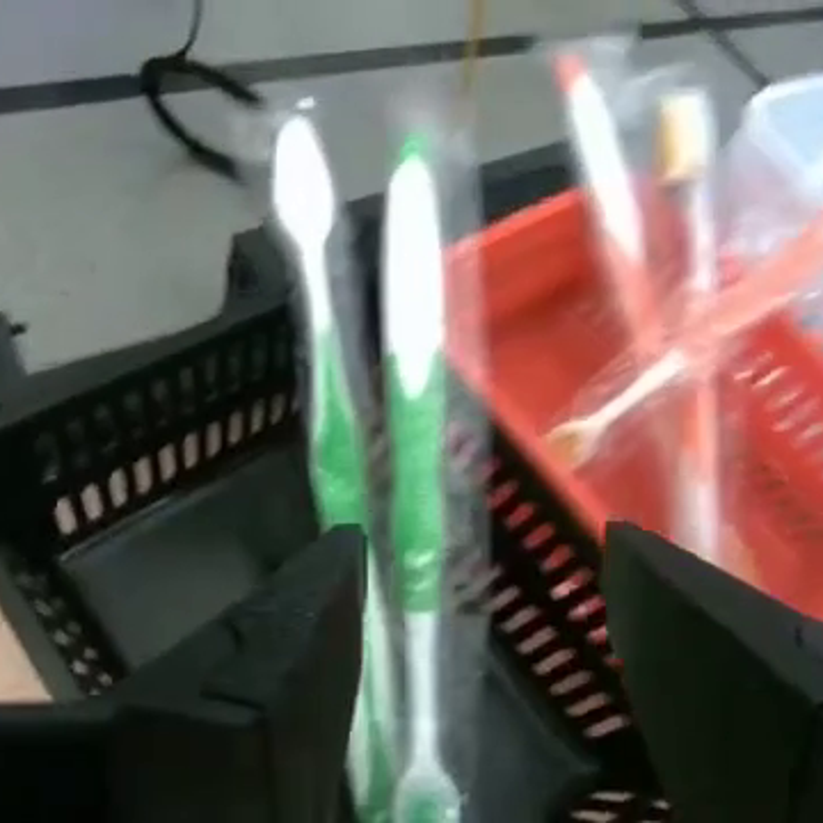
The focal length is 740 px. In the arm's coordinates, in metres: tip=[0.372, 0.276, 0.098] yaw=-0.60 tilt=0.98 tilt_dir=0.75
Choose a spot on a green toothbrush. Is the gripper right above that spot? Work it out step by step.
Green toothbrush: at (412, 533)
Going straight down, the gripper lands at: (329, 700)
Offset right in the image ≈ 0.007 m
Offset up in the image ≈ 0.027 m
Image right, in the arm's axes = (cos(yaw), sin(yaw)) = (cos(-0.60), sin(-0.60)) = (0.825, -0.565)
Image up, in the arm's axes = (-sin(yaw), cos(yaw)) = (0.565, 0.825)
Move = offset right * image right + offset up * image up = 0.007 * (0.825, -0.565) + 0.027 * (0.565, 0.825) = (0.021, 0.018) m
New position = tip + move = (0.372, 0.276) + (0.021, 0.018) = (0.393, 0.294) m
Length of the move = sqrt(0.021^2 + 0.018^2) = 0.028 m
Lined up (within 0.02 m)? 0.028 >= 0.02, so no
